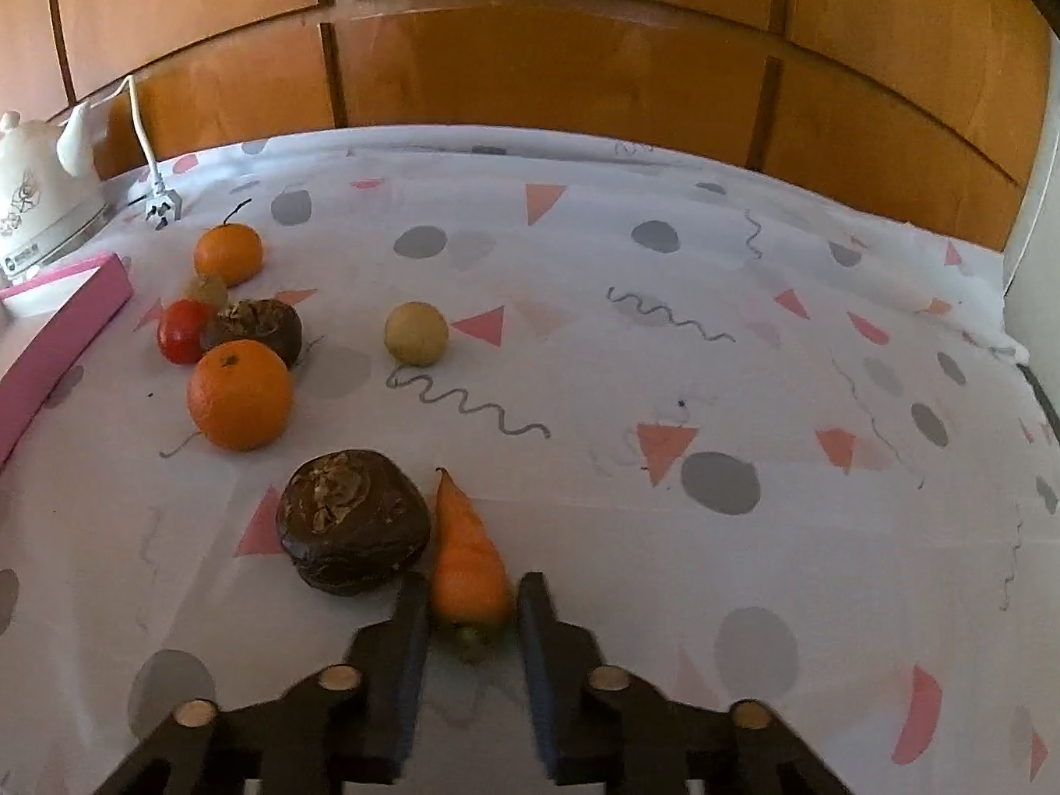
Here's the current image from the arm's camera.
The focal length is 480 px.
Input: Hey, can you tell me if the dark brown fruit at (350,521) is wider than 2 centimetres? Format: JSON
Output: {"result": true}
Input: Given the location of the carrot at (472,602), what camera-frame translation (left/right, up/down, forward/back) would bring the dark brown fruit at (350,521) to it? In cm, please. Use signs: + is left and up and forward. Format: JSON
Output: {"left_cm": -3.1, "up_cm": -1.7, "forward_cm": -1.2}
